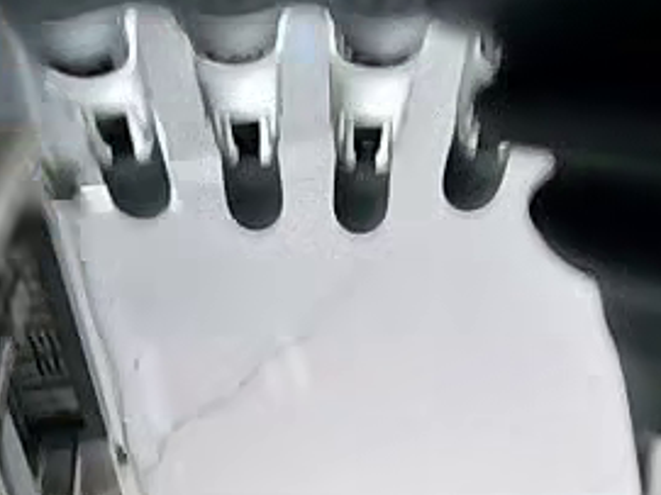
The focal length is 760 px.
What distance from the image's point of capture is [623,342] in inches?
2.66

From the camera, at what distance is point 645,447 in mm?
71

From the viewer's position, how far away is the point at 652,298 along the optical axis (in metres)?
0.060

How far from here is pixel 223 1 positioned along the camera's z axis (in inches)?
2.85
